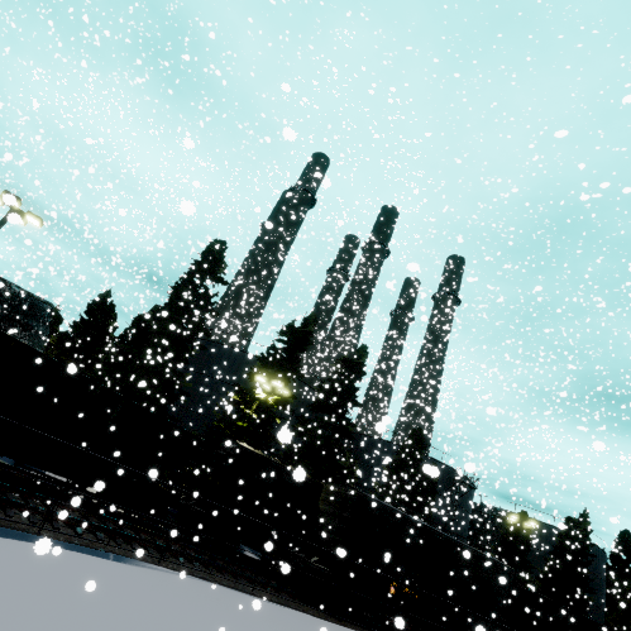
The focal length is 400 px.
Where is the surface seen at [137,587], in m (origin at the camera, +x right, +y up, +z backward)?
(-4.09, -6.22, -9.09)

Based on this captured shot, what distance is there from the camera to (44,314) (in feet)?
103

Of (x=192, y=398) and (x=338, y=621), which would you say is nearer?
(x=338, y=621)

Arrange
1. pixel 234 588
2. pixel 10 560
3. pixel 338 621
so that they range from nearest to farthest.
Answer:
1. pixel 10 560
2. pixel 234 588
3. pixel 338 621

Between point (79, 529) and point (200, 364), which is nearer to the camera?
point (79, 529)

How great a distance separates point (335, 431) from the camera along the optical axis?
1195 inches

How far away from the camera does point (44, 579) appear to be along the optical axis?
713cm

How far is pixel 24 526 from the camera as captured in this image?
400 inches

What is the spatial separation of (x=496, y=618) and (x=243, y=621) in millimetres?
17420

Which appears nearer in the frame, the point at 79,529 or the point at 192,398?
the point at 79,529

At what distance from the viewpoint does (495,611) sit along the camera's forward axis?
21412 millimetres

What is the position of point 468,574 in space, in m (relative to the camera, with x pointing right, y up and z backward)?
(7.67, -13.20, -21.11)

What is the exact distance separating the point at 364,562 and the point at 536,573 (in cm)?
4102

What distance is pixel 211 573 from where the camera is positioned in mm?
13886

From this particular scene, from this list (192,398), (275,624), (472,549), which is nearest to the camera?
(275,624)

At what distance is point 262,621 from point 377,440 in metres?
34.1

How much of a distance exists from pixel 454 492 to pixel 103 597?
1619 inches

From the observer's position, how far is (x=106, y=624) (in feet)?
21.4

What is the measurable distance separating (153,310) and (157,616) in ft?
78.4

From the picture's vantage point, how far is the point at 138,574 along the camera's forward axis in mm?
10143

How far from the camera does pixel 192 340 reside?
31.0 meters

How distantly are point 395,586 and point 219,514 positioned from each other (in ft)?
28.6

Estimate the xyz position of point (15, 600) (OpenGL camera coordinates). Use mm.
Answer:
(-4516, -4288, -5897)
